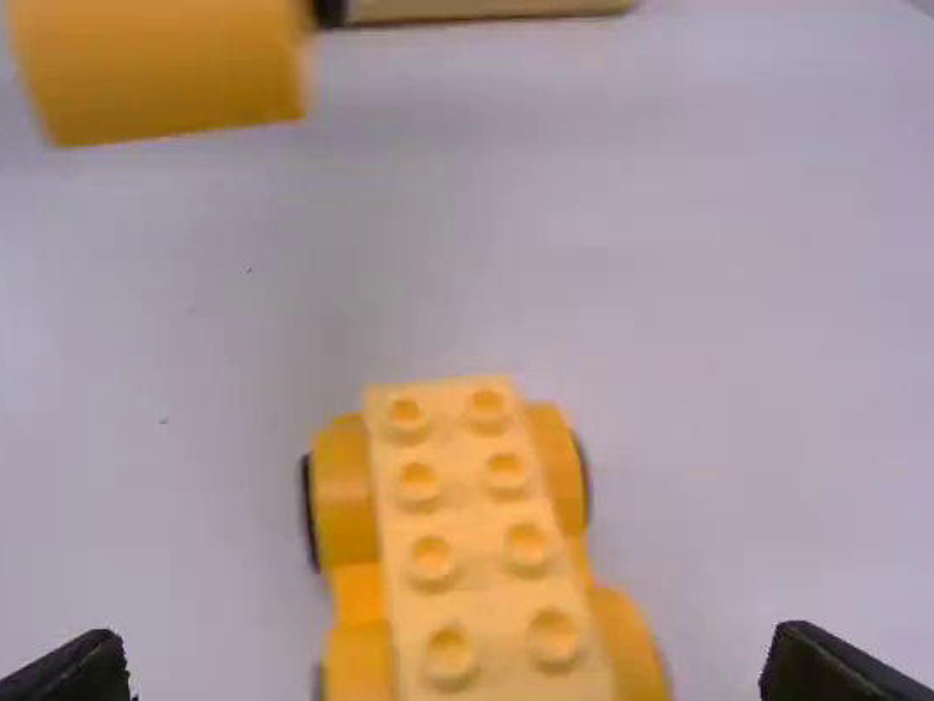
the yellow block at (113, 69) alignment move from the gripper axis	4.0cm to the left, then 7.6cm up.
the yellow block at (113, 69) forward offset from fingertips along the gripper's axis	1.8cm.
